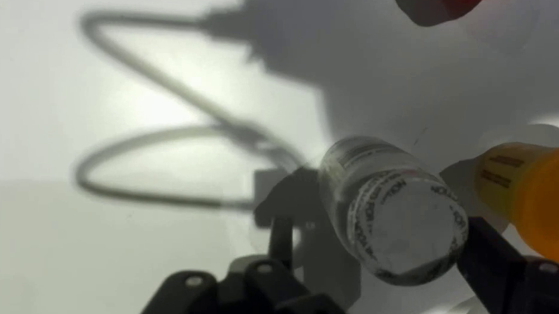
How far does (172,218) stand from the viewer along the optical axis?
23.0 centimetres

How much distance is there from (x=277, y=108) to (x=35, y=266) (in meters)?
0.152

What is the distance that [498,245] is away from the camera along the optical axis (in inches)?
5.30

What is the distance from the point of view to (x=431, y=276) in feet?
0.486

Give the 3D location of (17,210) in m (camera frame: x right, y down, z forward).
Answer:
(-0.132, 0.027, 0.227)

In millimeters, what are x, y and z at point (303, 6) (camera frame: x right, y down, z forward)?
(12, -72, 213)

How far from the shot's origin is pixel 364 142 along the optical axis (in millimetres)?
207

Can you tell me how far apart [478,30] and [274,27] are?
0.102 metres

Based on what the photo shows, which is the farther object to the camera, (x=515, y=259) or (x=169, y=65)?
(x=169, y=65)

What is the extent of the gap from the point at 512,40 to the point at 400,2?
61 millimetres

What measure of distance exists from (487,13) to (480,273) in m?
0.137

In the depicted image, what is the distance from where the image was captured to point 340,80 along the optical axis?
0.220m

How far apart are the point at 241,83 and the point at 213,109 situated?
1.9cm

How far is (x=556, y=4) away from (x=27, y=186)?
0.916 ft

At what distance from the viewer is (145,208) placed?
229 millimetres

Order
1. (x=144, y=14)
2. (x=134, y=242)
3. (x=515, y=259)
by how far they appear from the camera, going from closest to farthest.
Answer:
(x=515, y=259), (x=144, y=14), (x=134, y=242)

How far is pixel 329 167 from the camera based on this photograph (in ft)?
0.661

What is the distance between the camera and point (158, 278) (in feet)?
0.775

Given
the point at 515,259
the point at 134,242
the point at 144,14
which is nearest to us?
the point at 515,259

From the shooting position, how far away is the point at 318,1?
213 mm

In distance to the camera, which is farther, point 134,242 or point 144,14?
point 134,242

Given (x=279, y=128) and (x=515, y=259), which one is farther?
(x=279, y=128)

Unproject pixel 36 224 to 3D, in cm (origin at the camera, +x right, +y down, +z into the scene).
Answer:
(-12.4, 3.5, 22.9)
